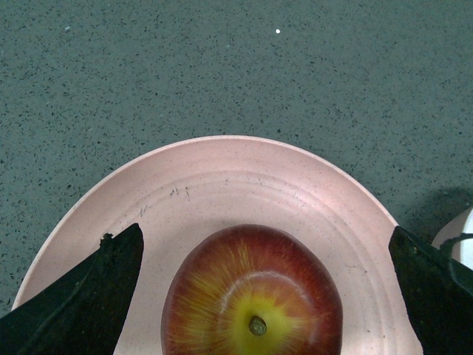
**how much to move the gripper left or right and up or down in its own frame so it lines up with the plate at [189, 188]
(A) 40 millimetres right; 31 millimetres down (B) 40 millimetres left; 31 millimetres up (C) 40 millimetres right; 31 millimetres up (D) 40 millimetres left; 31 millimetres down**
D

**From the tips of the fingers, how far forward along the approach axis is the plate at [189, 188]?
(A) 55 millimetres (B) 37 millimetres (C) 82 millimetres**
C

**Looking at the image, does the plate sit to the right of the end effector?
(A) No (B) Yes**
A

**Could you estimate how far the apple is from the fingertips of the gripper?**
23 millimetres

